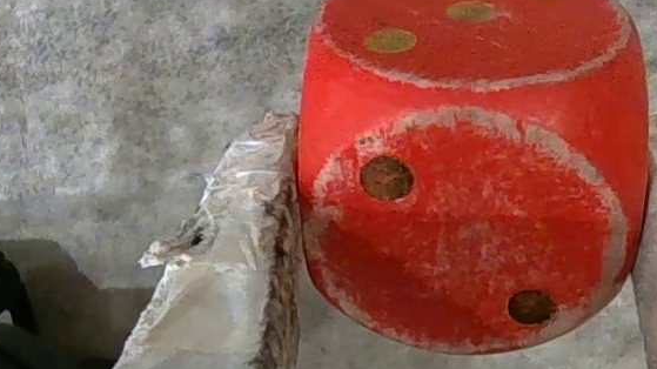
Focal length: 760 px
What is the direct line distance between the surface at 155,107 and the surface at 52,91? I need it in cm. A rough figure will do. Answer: 7 centimetres.
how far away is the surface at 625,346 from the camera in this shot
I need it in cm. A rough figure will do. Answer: 51 centimetres.
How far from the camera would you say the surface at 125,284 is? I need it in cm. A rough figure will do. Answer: 56 centimetres.
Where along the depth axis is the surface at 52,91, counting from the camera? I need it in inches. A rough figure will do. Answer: 21 inches.
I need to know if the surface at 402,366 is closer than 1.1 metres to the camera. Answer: Yes.
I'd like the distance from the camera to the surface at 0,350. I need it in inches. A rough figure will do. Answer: 15 inches.
